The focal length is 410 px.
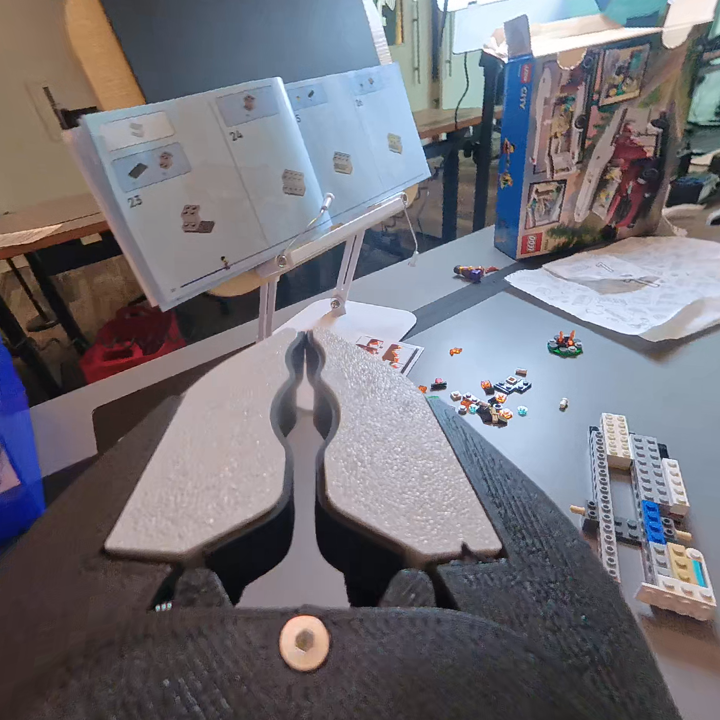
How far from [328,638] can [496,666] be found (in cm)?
2.0

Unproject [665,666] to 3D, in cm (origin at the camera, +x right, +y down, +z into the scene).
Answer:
(15.7, 16.1, 24.2)

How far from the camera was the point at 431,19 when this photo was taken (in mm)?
4920

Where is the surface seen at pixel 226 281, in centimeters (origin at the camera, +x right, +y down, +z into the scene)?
(-11.5, -6.6, 33.2)

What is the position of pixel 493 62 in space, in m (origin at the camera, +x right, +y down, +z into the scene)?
(0.222, -0.521, 0.761)

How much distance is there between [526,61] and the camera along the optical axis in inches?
21.94

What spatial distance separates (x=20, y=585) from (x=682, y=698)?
30.4cm

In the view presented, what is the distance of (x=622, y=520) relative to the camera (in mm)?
309

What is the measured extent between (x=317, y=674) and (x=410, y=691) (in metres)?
0.010

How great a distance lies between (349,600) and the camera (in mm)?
270

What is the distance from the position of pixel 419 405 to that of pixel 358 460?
0.023 meters

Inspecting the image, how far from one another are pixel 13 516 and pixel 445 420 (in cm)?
37.9

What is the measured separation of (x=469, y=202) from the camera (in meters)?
3.304

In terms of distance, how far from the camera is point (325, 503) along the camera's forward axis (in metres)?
0.071

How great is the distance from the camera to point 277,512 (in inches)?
2.71

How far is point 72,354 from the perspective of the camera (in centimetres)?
208.8

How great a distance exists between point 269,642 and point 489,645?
0.027 metres

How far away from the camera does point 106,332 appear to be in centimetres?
170.0
